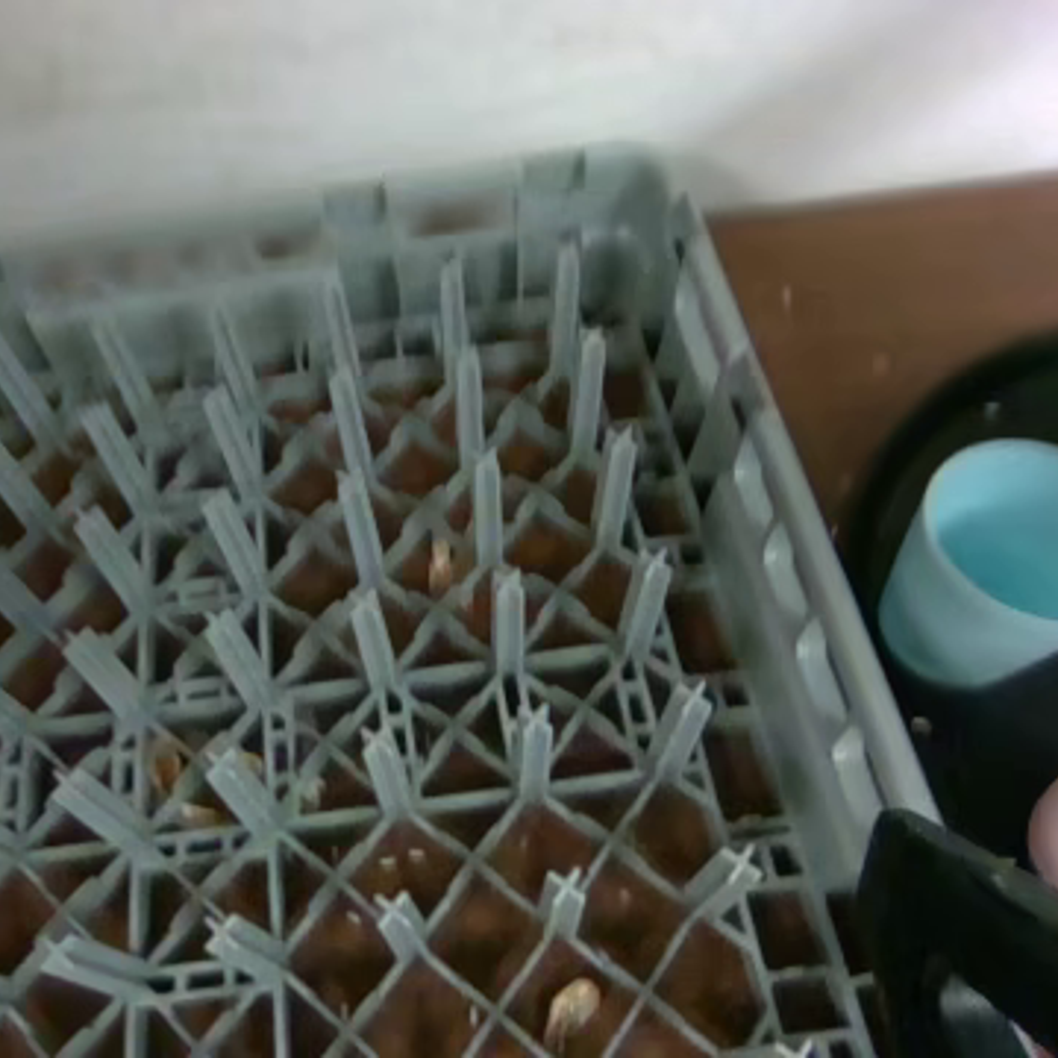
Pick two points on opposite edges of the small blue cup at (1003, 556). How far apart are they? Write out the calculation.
Real size ≈ 7.7 cm
Edge pixels: (953, 455), (1050, 650)
Apparent size = √((1050 - 953)² + (650 - 455)²) = 218 px
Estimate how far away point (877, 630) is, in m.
0.411
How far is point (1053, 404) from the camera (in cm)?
46.5
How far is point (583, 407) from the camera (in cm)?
43.1
